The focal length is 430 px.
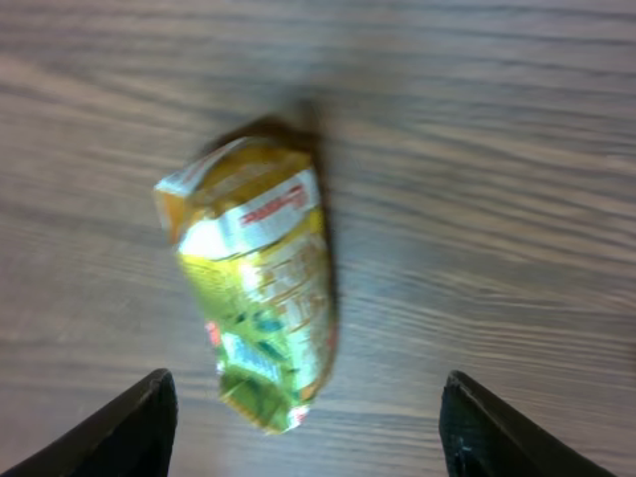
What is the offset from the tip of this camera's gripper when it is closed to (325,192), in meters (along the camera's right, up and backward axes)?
(0.006, 0.055, -0.102)

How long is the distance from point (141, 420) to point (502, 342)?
0.650 ft

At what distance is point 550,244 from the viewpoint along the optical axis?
198mm

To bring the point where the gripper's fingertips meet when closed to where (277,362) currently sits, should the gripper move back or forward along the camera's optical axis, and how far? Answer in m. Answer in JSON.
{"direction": "forward", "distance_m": 0.087}

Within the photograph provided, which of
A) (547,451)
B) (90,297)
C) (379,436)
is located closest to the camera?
(547,451)

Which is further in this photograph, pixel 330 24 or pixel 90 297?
pixel 90 297

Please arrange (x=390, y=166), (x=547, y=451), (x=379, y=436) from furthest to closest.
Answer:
(x=379, y=436), (x=390, y=166), (x=547, y=451)

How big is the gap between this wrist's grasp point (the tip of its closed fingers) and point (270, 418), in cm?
11.6

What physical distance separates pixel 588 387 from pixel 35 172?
1.009ft

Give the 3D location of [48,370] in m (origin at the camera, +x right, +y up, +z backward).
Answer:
(-0.174, -0.085, -0.271)

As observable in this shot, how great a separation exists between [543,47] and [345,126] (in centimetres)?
8.0

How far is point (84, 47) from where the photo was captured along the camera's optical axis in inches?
6.96

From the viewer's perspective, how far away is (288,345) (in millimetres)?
177

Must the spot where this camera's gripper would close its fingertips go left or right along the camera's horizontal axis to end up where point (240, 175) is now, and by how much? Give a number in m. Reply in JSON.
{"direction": "left", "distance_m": 0.026}

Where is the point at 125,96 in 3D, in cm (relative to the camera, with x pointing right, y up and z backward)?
(-8.5, 6.2, -18.5)

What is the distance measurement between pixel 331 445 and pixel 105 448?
23.9 centimetres

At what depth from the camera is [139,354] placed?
25.6 centimetres

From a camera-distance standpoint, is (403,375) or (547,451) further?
(403,375)

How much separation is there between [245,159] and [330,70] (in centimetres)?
5.1

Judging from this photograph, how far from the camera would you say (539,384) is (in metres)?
0.24

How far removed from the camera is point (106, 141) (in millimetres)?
195

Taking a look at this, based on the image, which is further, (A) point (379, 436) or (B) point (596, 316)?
(A) point (379, 436)

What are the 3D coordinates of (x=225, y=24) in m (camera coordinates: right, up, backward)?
(-0.037, 0.085, -0.168)

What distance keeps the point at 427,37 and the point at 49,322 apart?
0.26 metres

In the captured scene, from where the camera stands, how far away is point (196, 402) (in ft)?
0.89

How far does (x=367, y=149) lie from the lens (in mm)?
185

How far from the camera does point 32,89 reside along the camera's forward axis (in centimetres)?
18.7
